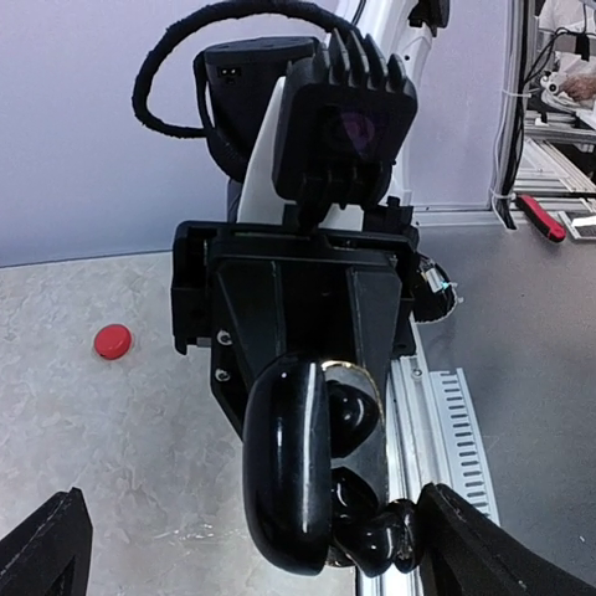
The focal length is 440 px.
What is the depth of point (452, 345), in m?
0.463
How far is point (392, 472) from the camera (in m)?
0.366
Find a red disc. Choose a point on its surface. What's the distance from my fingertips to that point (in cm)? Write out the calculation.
Where the fingertips would meet: pixel (250, 515), depth ≈ 9.4 cm
Red disc: pixel (114, 340), depth ≈ 52.5 cm
Forward = object depth - fingertip depth = 52.5 - 9.4 = 43.1 cm
Right of the fingertips ≈ -16.1 cm
Down from the fingertips ≈ 0.1 cm
Total distance = √(forward² + right² + down²) = √(43.1² + (-16.1)² + 0.1²) = 46.0 cm
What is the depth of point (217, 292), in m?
0.145
